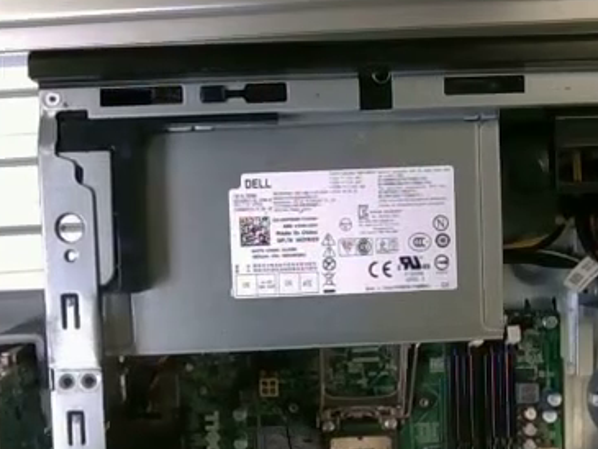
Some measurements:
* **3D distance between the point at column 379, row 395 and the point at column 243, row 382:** 78 mm
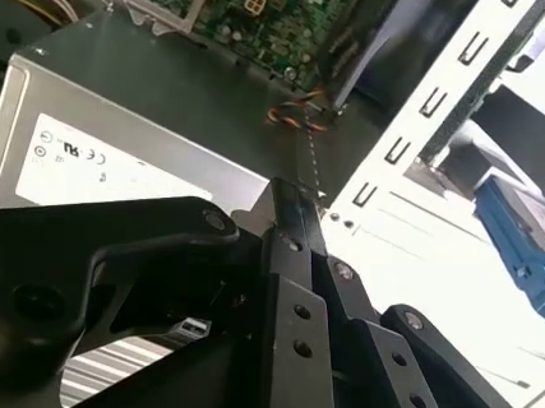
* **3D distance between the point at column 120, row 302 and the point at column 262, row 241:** 35 mm
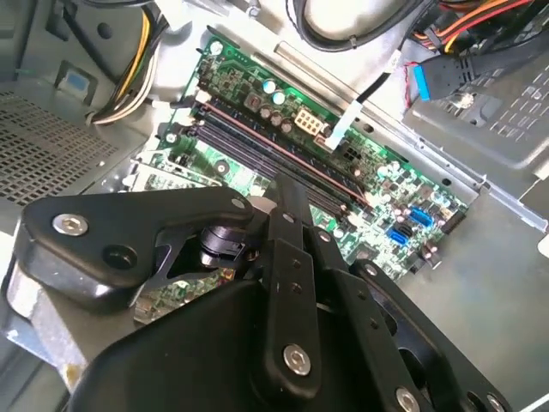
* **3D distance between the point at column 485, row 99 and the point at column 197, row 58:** 182 mm
